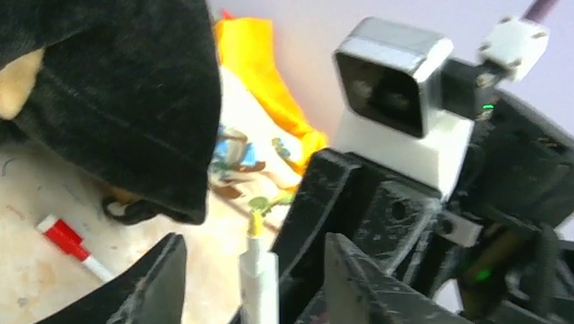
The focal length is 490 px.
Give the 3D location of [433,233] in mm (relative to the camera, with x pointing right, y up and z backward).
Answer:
(59, -29, -200)

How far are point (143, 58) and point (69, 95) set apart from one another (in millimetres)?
47

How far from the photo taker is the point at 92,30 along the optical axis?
0.821 ft

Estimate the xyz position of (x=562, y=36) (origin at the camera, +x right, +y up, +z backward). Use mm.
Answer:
(341, 156, -631)

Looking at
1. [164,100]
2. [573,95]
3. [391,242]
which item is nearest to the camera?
[391,242]

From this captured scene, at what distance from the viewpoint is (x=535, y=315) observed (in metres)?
0.249

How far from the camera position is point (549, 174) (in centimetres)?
24.4

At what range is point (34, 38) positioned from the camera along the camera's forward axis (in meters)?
0.229

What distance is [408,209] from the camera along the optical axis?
0.189 m

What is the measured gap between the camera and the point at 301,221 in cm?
20.9

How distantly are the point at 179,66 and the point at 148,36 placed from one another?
0.103 feet

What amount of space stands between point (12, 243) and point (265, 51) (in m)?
0.524

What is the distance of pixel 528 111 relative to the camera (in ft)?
0.809

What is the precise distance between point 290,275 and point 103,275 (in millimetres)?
202

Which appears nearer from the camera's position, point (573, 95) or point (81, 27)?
point (81, 27)

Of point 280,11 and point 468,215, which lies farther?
point 280,11

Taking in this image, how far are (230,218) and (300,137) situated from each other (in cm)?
14.9

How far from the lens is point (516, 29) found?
19.4cm

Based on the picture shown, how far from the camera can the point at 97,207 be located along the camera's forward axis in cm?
38.4

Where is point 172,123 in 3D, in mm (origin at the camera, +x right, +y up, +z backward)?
(-78, 26, -327)

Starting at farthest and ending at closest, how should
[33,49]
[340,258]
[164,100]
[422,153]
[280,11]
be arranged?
[280,11] > [164,100] > [33,49] > [422,153] > [340,258]

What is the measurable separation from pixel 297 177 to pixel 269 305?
0.414 metres

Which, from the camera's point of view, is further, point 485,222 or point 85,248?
point 85,248
